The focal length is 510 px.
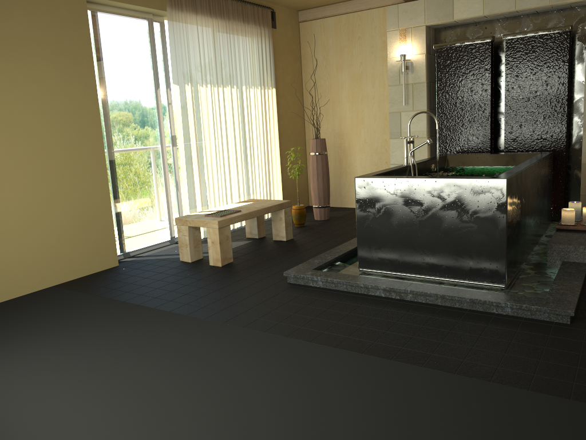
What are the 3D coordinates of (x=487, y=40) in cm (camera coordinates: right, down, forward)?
(204, -180, 531)

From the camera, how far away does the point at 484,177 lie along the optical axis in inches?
129

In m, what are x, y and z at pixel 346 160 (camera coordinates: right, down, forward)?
(0.72, -0.69, 6.82)

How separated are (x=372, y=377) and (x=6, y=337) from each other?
7.30 ft

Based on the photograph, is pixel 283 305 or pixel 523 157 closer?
pixel 283 305

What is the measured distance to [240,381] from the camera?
237 cm

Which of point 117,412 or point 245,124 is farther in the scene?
point 245,124

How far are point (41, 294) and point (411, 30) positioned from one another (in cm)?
460

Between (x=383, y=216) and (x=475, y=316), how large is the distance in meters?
1.02

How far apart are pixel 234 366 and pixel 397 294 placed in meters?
1.28

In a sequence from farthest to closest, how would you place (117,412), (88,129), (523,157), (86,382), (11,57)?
(523,157) → (88,129) → (11,57) → (86,382) → (117,412)

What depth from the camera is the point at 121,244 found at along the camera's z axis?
190 inches

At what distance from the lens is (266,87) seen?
6.28m

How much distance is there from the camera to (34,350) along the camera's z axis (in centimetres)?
285

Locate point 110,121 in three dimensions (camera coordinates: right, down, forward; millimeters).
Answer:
(-1674, -836, 4661)

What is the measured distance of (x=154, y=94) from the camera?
5076mm

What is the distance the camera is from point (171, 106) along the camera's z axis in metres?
5.29

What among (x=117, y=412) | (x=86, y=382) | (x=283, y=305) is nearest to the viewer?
(x=117, y=412)

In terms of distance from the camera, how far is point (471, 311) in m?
3.03

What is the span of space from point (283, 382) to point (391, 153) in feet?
13.9

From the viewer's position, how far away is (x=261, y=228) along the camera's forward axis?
5.37 metres

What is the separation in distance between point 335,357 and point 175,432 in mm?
883

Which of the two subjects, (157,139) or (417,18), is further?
(417,18)
